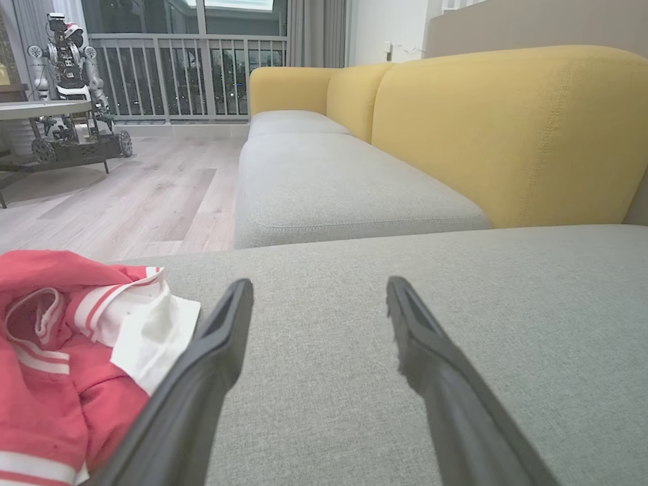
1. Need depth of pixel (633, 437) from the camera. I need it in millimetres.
226
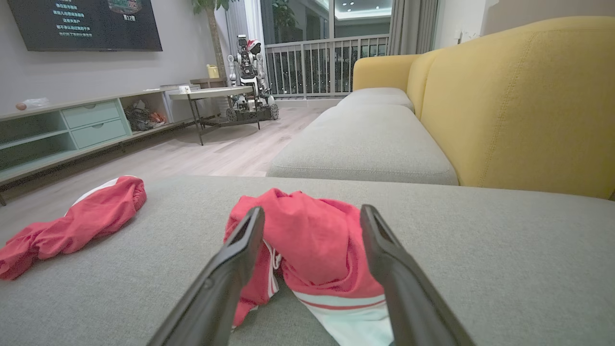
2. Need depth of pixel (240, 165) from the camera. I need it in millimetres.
1706
